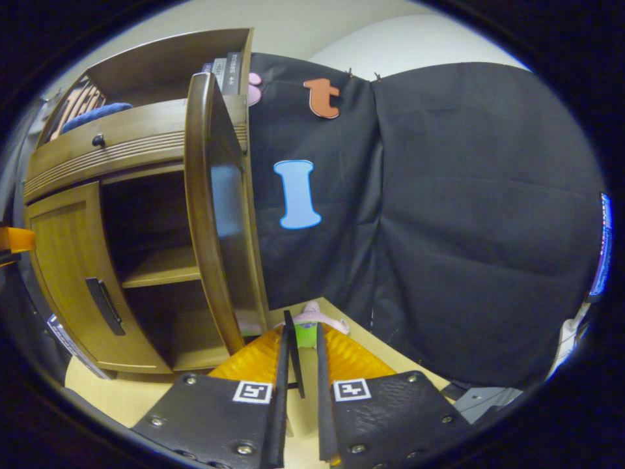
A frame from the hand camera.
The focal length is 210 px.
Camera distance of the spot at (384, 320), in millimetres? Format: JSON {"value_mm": 1035}
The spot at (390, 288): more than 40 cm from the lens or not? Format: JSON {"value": true}
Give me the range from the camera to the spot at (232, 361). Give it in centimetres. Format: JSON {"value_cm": 8.5}
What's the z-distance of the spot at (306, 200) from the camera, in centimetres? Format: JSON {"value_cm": 80.7}
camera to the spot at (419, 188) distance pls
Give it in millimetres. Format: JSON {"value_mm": 771}
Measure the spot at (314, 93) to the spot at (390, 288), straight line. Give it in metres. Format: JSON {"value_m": 1.145}
